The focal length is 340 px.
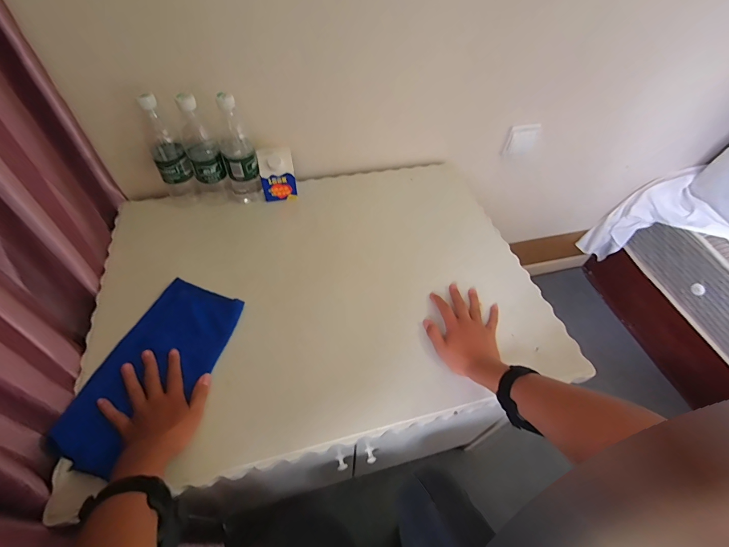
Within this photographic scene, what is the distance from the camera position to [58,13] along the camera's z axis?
58.6 cm

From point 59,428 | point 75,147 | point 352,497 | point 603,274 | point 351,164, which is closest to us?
point 59,428

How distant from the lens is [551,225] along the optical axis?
1.326m

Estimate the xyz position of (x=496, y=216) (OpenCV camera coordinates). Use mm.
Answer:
(506, -219, 1319)

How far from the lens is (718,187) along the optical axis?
1.066 metres

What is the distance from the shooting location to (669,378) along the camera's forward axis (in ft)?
3.967

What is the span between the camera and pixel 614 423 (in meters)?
0.315

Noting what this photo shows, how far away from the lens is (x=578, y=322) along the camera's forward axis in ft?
4.515

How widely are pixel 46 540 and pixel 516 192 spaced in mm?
1399

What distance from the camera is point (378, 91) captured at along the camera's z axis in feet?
3.080

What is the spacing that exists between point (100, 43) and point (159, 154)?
221 millimetres

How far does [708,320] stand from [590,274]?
0.454 meters

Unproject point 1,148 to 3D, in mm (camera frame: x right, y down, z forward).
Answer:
(-460, -158, 434)

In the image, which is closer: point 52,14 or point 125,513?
point 125,513

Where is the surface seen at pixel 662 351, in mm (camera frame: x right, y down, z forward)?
(1061, 277, 1225)

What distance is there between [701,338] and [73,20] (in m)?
1.781

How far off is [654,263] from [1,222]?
65.56 inches

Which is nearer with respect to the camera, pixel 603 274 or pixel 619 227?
pixel 619 227

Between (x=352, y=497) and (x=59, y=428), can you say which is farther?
(x=352, y=497)

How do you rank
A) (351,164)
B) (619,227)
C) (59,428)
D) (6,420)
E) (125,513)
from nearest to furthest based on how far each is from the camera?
(125,513)
(6,420)
(59,428)
(351,164)
(619,227)

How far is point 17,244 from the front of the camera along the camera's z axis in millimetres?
492

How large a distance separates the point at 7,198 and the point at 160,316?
0.248 metres

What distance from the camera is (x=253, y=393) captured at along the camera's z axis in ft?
1.692
